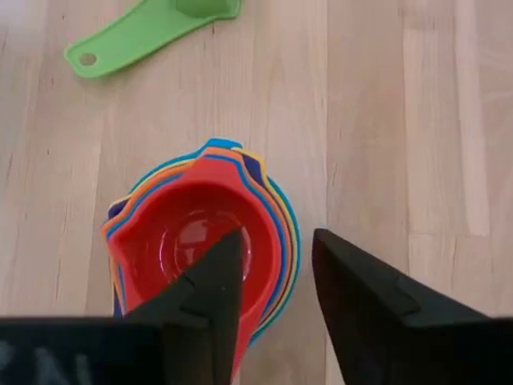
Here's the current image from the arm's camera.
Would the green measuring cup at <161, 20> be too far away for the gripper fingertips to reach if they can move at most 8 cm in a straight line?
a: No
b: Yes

b: Yes

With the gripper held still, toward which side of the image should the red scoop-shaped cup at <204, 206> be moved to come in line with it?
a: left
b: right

b: right

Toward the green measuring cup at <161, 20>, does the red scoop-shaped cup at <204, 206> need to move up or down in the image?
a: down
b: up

b: up

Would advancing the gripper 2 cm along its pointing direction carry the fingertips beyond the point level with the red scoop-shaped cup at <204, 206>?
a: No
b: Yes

a: No

